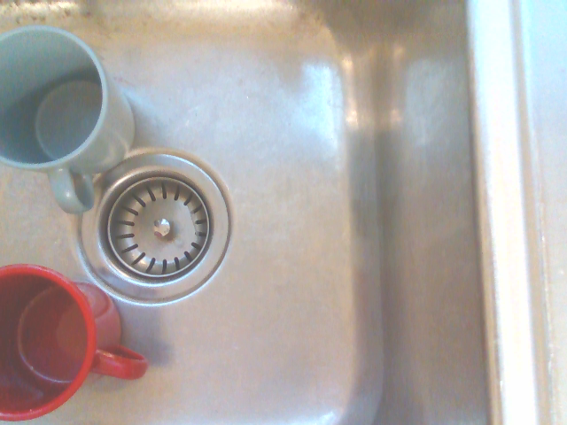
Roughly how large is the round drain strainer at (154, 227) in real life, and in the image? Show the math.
True size: about 7.7 cm
Opposite edges: (108, 227), (208, 227)
Size in the image = 208 - 108 = 100 px
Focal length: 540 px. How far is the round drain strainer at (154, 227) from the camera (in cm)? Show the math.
Distance = focal length * true size / size in the image = 540 * 7.7 / 100 = 41.6 cm
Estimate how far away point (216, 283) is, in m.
0.405
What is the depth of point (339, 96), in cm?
40.9
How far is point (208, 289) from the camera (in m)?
0.405
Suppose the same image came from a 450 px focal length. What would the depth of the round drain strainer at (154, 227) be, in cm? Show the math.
Distance = focal length * true size / size in the image = 450 * 7.7 / 100 = 34.6 cm
